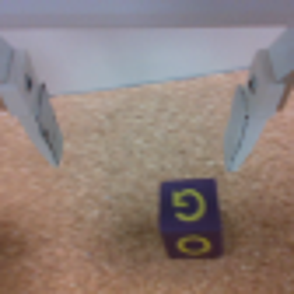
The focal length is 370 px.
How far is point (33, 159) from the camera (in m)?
0.299
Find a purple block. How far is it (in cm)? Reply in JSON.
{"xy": [190, 225], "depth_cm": 20.2}
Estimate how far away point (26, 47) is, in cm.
33.9
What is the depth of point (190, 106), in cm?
31.6
